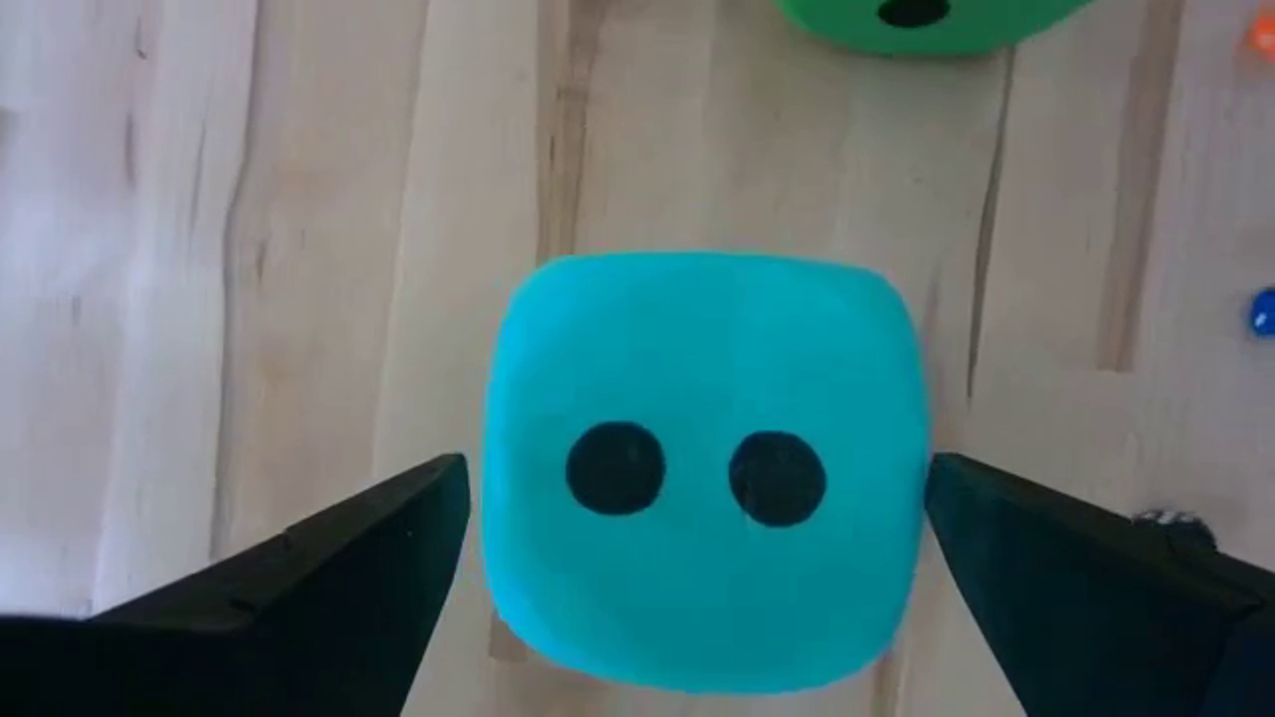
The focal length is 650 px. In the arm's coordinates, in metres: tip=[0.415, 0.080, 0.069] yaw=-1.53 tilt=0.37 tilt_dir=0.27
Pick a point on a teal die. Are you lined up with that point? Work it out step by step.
Teal die: pixel (702, 496)
Spot straight below the gripper: (702, 476)
Offset right in the picture ≈ 0.000 m
Offset up in the picture ≈ -0.004 m
Picture right, in the arm's axes = (cos(yaw), sin(yaw)) = (cos(-1.53), sin(-1.53)) = (0.041, -0.999)
Picture up, in the arm's axes = (-sin(yaw), cos(yaw)) = (0.999, 0.041)
Move = offset right × picture right + offset up × picture up = 0.000 × (0.041, -0.999) + (-0.004) × (0.999, 0.041) = (-0.004, 0.000) m
Goal = tip + move = (0.415, 0.080) + (-0.004, 0.000) = (0.411, 0.080) m
Distance to move = √((-0.004)² + 0.000²) = 0.004 m
Lined up (within 0.02 m)? 0.004 < 0.02, so yes
